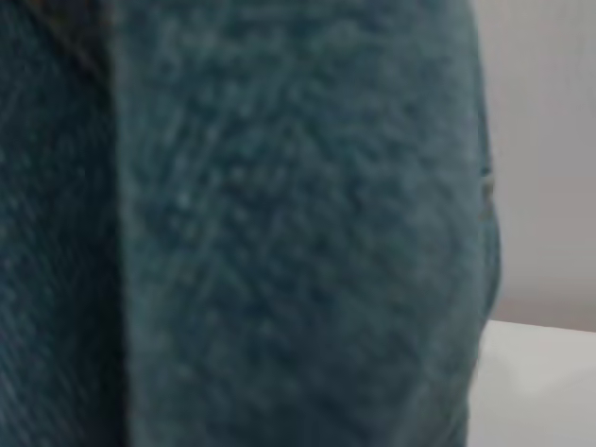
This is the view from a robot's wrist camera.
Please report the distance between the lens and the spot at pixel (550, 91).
Roughly 0.307 m.
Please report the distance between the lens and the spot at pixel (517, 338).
Roughly 0.344 m.
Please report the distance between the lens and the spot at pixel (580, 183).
Roughly 0.321 m.
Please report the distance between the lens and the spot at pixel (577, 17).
Roughly 0.285 m.
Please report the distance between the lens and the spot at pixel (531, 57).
Roughly 0.305 m.
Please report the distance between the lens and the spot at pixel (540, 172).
Roughly 0.330 m.
